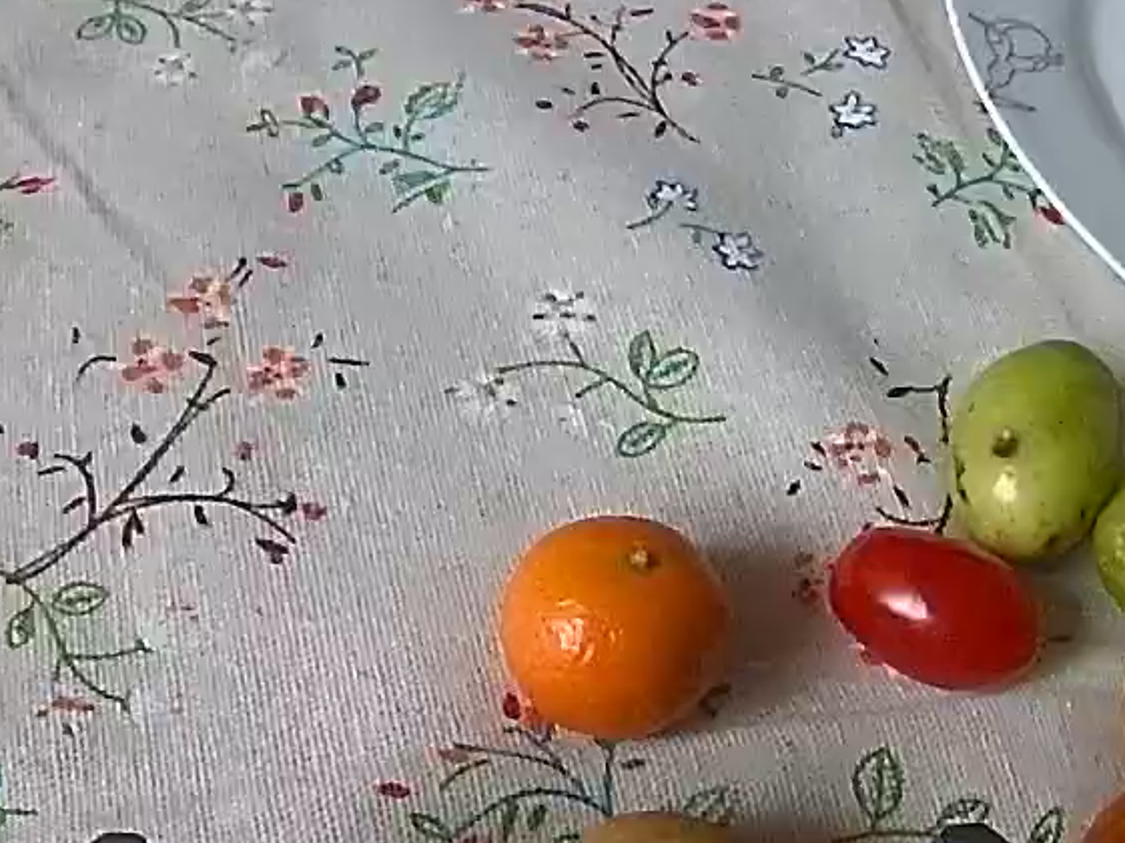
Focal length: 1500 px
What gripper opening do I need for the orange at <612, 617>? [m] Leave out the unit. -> 0.029
